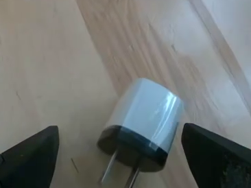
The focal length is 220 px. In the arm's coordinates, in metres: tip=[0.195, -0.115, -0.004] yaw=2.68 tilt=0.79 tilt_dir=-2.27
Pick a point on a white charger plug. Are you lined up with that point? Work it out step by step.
White charger plug: at (146, 123)
Going straight down, the gripper lands at: (123, 132)
Error right in the picture ≈ 0.004 m
Error up in the picture ≈ 0.000 m
Picture right, in the arm's axes = (cos(yaw), sin(yaw)) = (cos(2.68), sin(2.68)) = (-0.895, 0.445)
Picture up, in the arm's axes = (-sin(yaw), cos(yaw)) = (-0.445, -0.895)
Move = error right × picture right + error up × picture up = 0.004 × (-0.895, 0.445) + 0.000 × (-0.445, -0.895) = (-0.004, 0.002) m
New position = tip + move = (0.195, -0.115) + (-0.004, 0.002) = (0.191, -0.113) m
Distance to move = √((-0.004)² + 0.002²) = 0.004 m
Lined up (within 0.02 m)? 0.004 < 0.02, so yes
